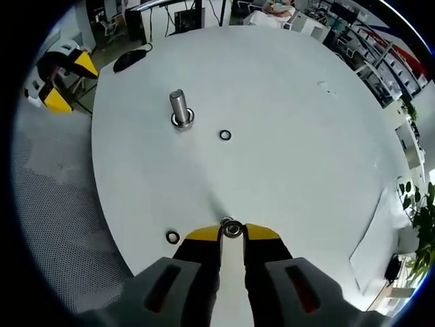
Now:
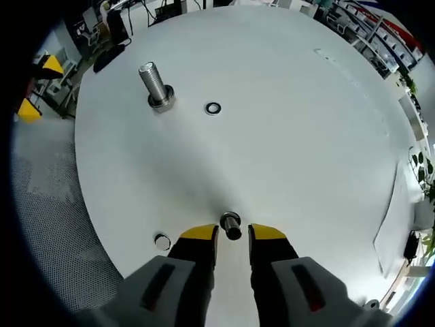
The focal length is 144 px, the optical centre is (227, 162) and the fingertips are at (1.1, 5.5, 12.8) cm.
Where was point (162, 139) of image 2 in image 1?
[180, 155]
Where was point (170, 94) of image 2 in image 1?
[191, 117]
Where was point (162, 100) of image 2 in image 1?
[184, 122]
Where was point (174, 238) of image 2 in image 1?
[182, 236]
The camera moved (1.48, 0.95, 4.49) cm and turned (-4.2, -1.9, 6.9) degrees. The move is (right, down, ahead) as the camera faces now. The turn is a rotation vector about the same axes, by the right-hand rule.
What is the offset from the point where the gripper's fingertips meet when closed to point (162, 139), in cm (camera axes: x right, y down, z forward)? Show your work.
In image 1: (180, 155)
Lens distortion: too large to triangulate
Depth ≈ 15.5 cm
Right of the camera ≈ -7.7 cm
Down from the camera ≈ -2.6 cm
Offset = (right, down, depth) − fingertips = (-7.7, -2.6, 15.5) − (1.1, 5.5, 12.8) = (-8.8, -8.1, 2.7) cm
Would closing now pinch that exact spot? no
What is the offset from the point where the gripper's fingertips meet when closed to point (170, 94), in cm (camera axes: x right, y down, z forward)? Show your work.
In image 1: (191, 117)
Lens distortion: too large to triangulate
Depth ≈ 15.4 cm
Right of the camera ≈ -7.0 cm
Down from the camera ≈ -8.4 cm
Offset = (right, down, depth) − fingertips = (-7.0, -8.4, 15.4) − (1.1, 5.5, 12.8) = (-8.1, -13.9, 2.6) cm
Would closing now pinch that exact spot? no
